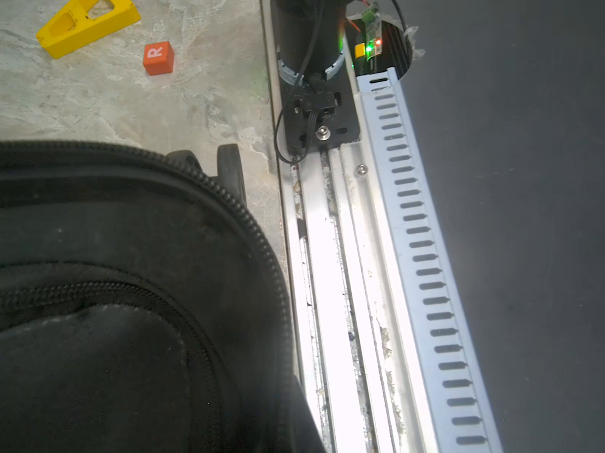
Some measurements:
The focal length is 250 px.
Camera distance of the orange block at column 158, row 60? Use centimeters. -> 29.2 cm
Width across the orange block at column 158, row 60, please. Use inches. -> 1.4 in
